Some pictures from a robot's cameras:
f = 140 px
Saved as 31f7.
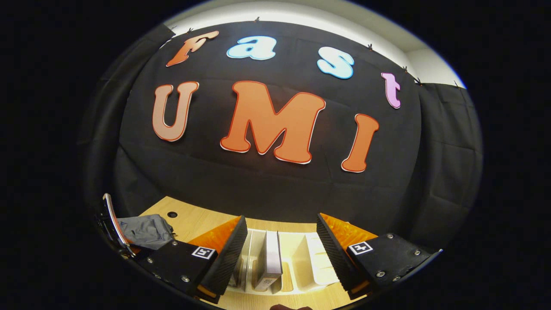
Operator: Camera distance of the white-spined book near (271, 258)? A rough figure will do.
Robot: About 20 centimetres.
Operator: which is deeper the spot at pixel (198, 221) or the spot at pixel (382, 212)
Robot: The spot at pixel (382, 212).
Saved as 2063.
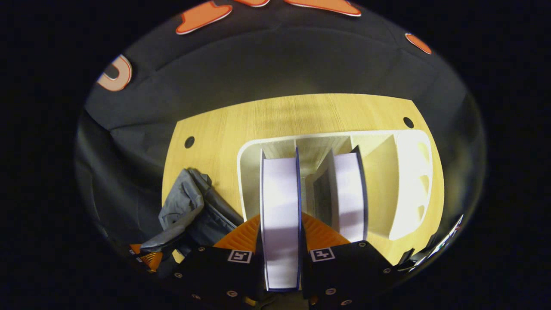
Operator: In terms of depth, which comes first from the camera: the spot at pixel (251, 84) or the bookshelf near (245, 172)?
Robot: The bookshelf near (245, 172).
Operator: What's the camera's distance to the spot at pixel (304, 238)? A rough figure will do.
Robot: About 9 centimetres.
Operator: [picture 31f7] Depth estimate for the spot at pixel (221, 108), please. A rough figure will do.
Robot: About 48 centimetres.
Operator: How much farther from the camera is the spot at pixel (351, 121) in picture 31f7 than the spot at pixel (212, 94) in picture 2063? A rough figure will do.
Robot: 10 centimetres.
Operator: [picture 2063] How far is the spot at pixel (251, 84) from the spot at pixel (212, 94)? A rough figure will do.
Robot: About 15 centimetres.
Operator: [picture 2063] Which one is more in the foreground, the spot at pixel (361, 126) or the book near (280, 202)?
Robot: The book near (280, 202).
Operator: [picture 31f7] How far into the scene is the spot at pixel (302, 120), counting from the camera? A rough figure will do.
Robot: About 49 centimetres.
